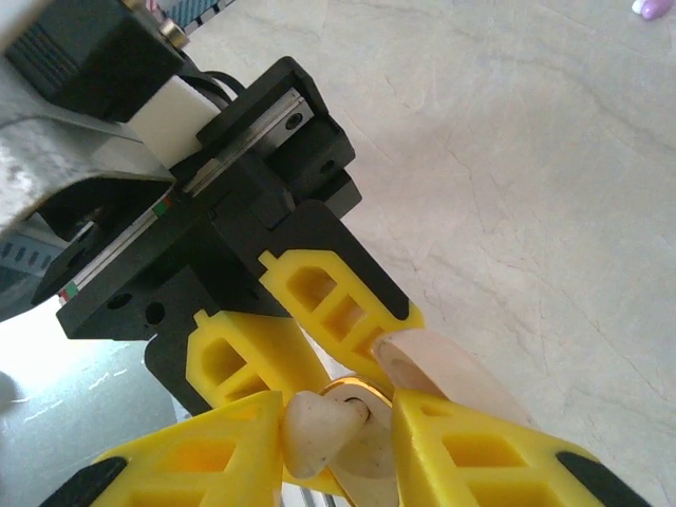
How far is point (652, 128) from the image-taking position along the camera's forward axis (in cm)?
33.1

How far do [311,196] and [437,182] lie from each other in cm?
26.6

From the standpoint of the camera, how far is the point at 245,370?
0.106 m

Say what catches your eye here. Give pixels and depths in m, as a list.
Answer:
- table [507, 158]: 0.367 m

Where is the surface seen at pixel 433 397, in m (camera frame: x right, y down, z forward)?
(0.020, 0.029, 0.084)

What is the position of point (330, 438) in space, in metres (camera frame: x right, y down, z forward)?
(-0.001, 0.038, 0.085)

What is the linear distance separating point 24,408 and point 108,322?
53.3 centimetres

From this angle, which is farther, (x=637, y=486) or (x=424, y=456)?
(x=637, y=486)

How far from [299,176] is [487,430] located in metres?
0.089

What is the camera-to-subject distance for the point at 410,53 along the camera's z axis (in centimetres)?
42.5

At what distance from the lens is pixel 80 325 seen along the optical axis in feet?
0.360

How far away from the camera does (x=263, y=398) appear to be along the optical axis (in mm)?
84

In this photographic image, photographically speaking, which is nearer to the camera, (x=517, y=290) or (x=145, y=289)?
(x=145, y=289)

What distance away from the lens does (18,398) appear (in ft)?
1.696

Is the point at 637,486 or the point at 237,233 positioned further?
the point at 637,486

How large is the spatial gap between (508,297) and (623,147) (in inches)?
6.05

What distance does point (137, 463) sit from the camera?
0.062m

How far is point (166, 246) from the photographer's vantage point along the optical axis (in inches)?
4.24
